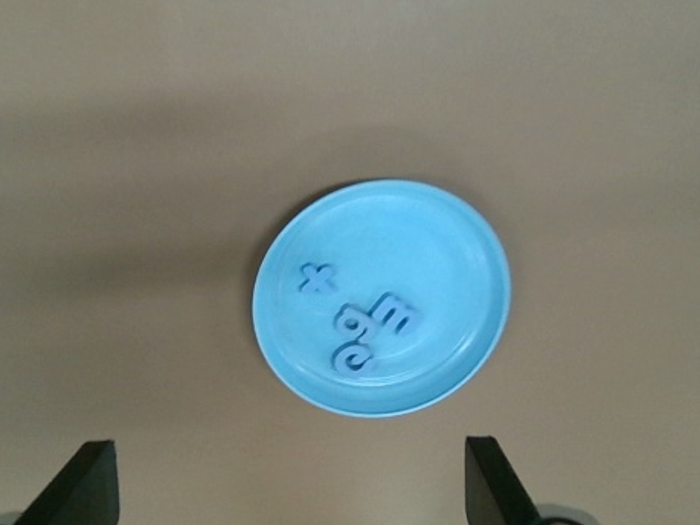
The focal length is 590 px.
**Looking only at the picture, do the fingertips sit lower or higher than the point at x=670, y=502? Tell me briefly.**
In the picture, the fingertips appear higher than the point at x=670, y=502.

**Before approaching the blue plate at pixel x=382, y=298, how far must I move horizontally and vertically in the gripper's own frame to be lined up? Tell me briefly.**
You'd move 55 mm right and 27 mm down.

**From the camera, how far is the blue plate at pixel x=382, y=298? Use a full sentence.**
The blue plate appears at a camera distance of 467 mm.

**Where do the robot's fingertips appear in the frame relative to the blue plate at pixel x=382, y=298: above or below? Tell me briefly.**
In the frame, the robot's fingertips are below the blue plate at pixel x=382, y=298.

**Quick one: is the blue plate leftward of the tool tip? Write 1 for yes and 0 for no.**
0

